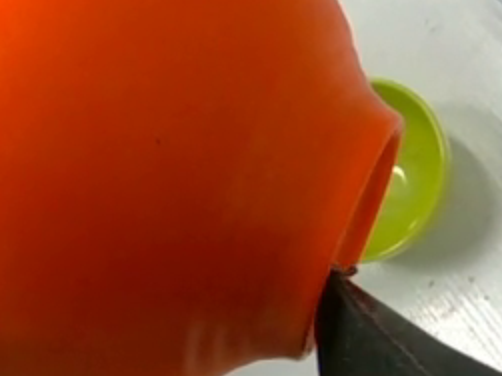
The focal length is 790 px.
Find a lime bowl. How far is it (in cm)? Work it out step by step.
Location: (421, 175)
Opposite edges: (403, 251), (412, 91)
Size in pixels = √((412 − 403)² + (251 − 91)²) = 160 px
Real size ≈ 9.2 cm
Distance from the camera = focal length × real size / size in pixels = 790 × 9.2 / 160 = 45.4 cm
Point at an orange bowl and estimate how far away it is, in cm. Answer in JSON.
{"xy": [153, 145], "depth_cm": 10.9}
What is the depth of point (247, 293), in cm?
12.5
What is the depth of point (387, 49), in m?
0.530
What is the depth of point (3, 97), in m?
0.104
